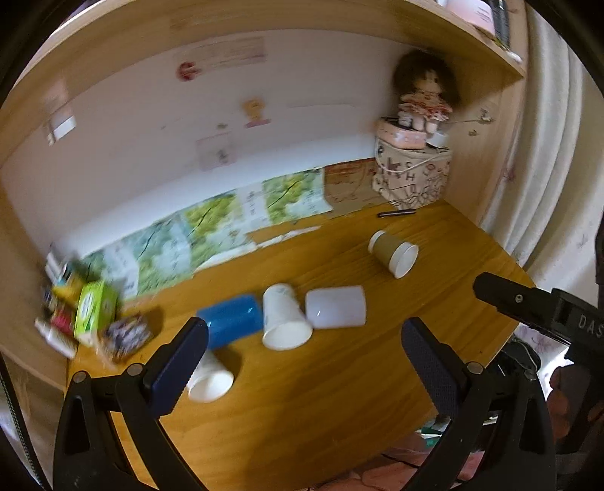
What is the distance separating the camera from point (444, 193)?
0.581 meters

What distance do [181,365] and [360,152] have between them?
59.7 cm

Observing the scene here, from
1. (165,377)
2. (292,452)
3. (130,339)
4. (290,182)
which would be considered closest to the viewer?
(165,377)

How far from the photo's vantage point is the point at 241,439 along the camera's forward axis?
0.239 m

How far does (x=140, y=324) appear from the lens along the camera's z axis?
31.4cm

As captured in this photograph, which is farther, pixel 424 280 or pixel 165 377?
pixel 424 280

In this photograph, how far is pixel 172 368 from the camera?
0.070 metres

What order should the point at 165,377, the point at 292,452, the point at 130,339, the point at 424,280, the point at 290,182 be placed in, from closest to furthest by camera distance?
the point at 165,377 < the point at 292,452 < the point at 130,339 < the point at 424,280 < the point at 290,182

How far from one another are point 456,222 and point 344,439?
1.858ft

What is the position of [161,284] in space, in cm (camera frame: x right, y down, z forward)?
(-30.6, 6.7, 43.6)

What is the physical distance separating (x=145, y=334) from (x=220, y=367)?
16.7 centimetres

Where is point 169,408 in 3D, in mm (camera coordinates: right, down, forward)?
(-50, 58, 62)

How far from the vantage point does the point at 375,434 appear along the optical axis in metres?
0.235

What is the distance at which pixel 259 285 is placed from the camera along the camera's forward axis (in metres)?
0.427

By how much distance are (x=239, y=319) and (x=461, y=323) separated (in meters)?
0.382

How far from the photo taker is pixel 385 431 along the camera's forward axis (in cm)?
23.6

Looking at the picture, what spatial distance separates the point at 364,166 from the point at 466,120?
1.046 ft

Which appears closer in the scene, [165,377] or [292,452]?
[165,377]

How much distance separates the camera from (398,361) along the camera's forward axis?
1.012 ft

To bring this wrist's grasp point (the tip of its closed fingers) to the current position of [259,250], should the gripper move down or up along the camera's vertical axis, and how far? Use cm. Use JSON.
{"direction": "up", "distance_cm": 4.1}

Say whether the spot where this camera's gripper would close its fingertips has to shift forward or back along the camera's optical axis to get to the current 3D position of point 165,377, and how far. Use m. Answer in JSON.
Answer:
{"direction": "back", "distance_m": 0.066}

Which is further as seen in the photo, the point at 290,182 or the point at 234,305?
the point at 290,182

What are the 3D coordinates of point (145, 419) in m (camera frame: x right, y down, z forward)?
(-0.045, 0.048, 0.042)

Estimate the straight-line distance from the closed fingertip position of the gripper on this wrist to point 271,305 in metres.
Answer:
0.209

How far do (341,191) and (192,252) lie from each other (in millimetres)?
409

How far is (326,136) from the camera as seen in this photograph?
0.482m

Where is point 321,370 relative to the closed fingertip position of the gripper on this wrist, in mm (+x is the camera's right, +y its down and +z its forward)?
(28, 138, 180)
